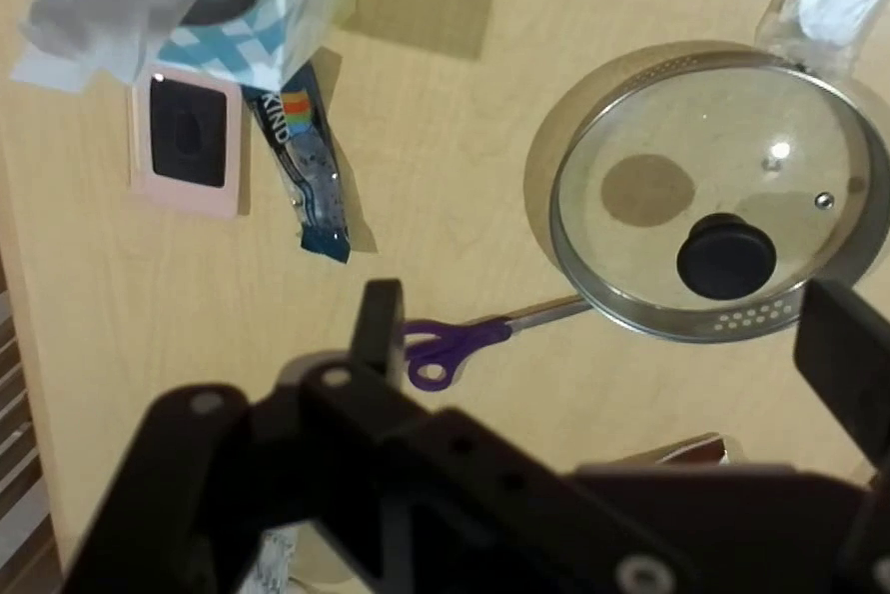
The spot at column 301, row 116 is 1.8cm above the tabletop.
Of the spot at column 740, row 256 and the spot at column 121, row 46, the spot at column 740, row 256 is lower.
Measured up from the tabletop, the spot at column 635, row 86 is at 1.9cm.
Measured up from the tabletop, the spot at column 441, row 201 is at 0.0cm.
